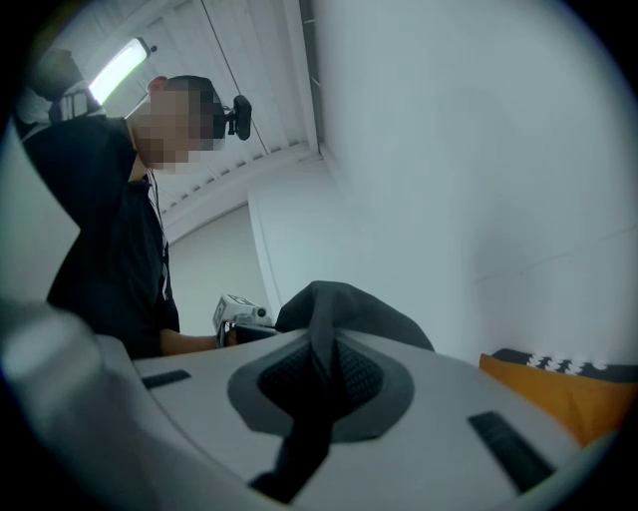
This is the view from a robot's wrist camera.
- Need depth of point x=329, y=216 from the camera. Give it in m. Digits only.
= 1.42
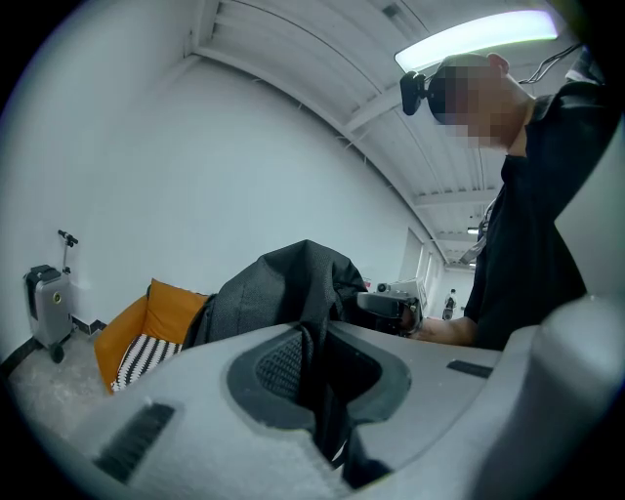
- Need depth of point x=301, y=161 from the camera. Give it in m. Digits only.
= 1.33
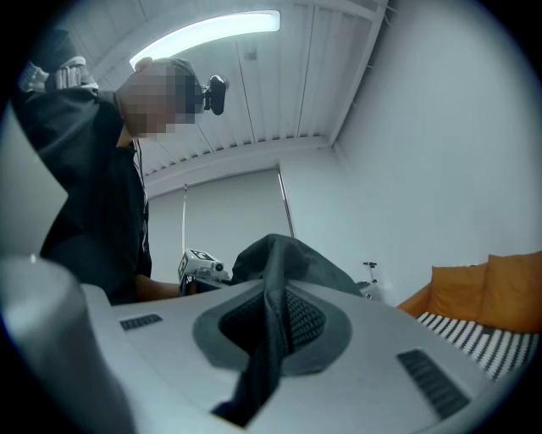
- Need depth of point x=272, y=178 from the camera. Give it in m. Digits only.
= 2.01
